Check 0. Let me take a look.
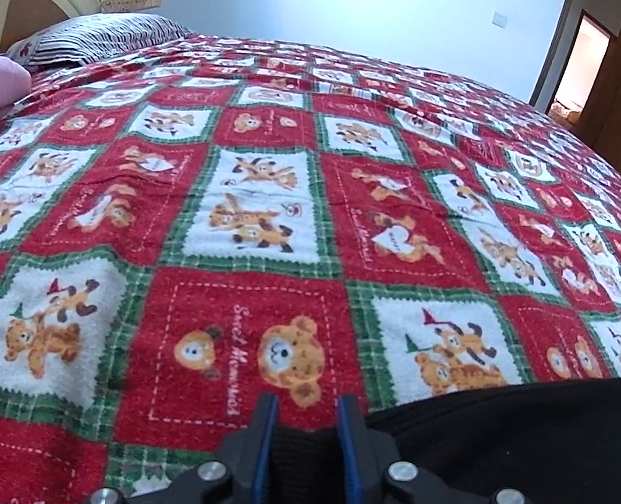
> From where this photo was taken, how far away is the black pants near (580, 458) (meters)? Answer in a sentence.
Seen from the camera, the black pants near (580, 458) lie at a depth of 0.104 metres.
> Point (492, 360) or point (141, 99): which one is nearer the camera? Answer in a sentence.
Of point (492, 360) and point (141, 99), the shallower in depth is point (492, 360).
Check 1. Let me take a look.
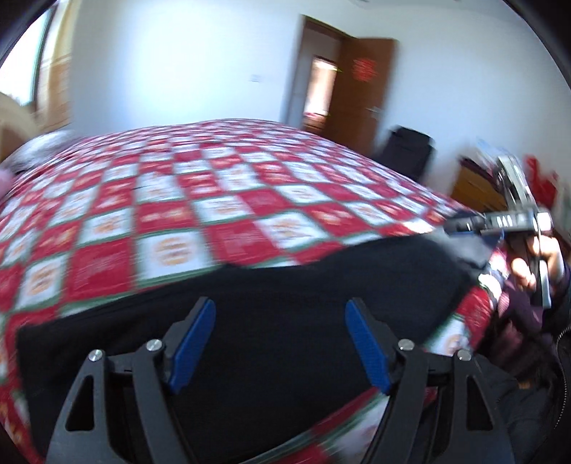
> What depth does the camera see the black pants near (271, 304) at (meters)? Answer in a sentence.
Along the camera's viewing axis, the black pants near (271, 304) are 0.193 metres out.
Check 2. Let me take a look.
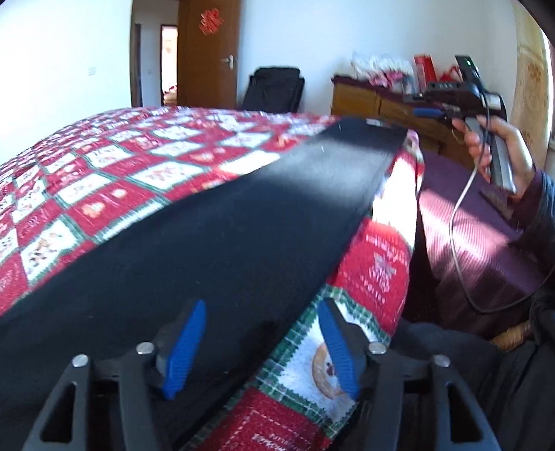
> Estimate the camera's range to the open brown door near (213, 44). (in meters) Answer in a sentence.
Measured from the camera, the open brown door near (213, 44) is 1.990 metres away.
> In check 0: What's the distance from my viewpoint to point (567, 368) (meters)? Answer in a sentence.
In camera coordinates, point (567, 368) has a depth of 0.161 metres.
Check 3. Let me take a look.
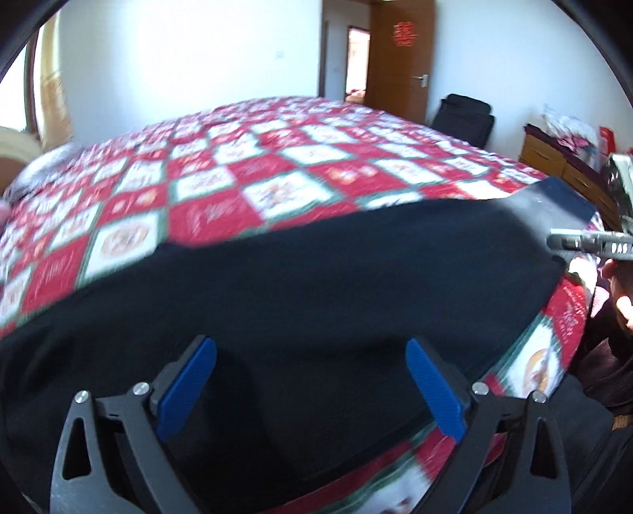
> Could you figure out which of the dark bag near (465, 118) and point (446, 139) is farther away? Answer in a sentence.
Depth comparison of the dark bag near (465, 118) and point (446, 139): the farther is the dark bag near (465, 118).
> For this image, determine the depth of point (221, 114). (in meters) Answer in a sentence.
The estimated depth of point (221, 114) from the camera is 0.771 metres.
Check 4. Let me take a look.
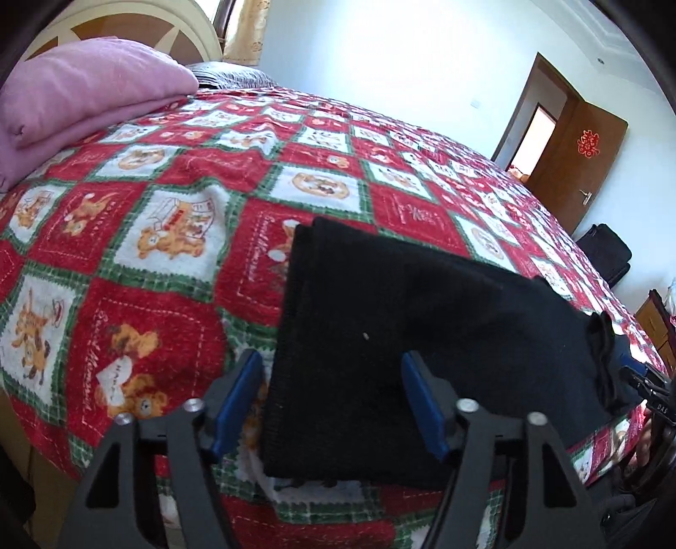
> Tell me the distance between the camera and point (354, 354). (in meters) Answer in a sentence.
The range from the camera to point (354, 354) is 0.107 metres.
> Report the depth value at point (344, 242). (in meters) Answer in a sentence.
The camera is separated from point (344, 242) by 0.132 metres.
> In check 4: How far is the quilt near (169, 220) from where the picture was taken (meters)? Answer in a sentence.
The distance between the lens and the quilt near (169, 220) is 0.143 metres.
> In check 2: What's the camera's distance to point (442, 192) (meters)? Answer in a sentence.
The camera sees point (442, 192) at a depth of 0.330 metres.
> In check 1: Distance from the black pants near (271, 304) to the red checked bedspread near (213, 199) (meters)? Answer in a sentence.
Taking depth into account, the red checked bedspread near (213, 199) and the black pants near (271, 304) are 0.246 metres apart.
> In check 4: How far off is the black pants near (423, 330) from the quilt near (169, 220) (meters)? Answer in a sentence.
The actual distance between the quilt near (169, 220) and the black pants near (423, 330) is close to 0.169 metres.
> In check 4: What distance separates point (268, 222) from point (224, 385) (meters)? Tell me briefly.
Straight-line distance, point (268, 222) to point (224, 385): 0.110 metres.
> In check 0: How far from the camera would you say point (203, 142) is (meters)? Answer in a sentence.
The camera sees point (203, 142) at a depth of 0.291 metres.
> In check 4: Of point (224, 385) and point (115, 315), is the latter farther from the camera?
yep
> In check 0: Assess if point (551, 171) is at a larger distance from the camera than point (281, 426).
yep
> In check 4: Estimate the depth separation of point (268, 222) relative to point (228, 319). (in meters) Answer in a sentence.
Relative to the camera, point (268, 222) is deeper than point (228, 319) by 0.044 metres.
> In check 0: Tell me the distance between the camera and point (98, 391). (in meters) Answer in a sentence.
Along the camera's viewing axis, point (98, 391) is 0.108 metres out.
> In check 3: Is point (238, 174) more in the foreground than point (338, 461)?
nope
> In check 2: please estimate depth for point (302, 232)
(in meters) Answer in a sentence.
Seen from the camera, point (302, 232) lies at a depth of 0.202 metres.
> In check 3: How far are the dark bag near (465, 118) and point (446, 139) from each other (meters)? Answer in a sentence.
A string stretched from the dark bag near (465, 118) to point (446, 139) would measure 1.703 metres.
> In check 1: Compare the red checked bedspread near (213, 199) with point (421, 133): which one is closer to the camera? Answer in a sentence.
Between the red checked bedspread near (213, 199) and point (421, 133), the lens is nearest to the red checked bedspread near (213, 199).
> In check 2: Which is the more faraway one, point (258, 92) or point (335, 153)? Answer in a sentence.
For point (258, 92) versus point (335, 153), the deeper object is point (258, 92).
